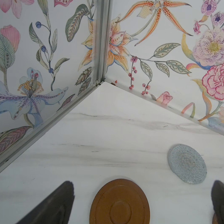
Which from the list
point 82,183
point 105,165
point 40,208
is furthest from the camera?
point 105,165

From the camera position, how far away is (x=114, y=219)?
0.260m

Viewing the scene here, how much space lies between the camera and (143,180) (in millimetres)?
315

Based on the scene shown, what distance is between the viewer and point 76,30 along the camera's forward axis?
420 millimetres

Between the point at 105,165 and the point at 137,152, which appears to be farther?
the point at 137,152

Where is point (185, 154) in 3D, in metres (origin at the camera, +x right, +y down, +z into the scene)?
(0.204, 0.110, 0.365)

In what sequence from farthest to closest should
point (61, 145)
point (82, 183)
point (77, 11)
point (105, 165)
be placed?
point (77, 11)
point (61, 145)
point (105, 165)
point (82, 183)

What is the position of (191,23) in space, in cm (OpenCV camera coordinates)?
(22.9, -24.0, 36.8)

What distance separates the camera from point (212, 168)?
0.344m

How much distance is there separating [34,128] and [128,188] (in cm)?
30.2

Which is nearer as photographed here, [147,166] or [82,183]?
[82,183]

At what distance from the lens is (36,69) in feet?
1.224

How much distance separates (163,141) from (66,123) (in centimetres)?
26.8

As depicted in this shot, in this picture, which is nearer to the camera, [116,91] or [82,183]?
[82,183]

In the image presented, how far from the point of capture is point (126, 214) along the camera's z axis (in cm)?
26.5

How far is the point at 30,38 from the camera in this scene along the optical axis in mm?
327

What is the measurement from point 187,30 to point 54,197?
474 millimetres

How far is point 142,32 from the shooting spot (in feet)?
1.475

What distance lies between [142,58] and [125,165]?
1.130 feet

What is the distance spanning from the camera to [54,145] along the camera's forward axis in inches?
14.12

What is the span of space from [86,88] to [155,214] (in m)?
0.463

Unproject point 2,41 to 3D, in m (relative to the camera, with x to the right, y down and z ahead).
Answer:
(-0.183, -0.115, 0.290)

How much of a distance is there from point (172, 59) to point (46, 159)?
435 millimetres
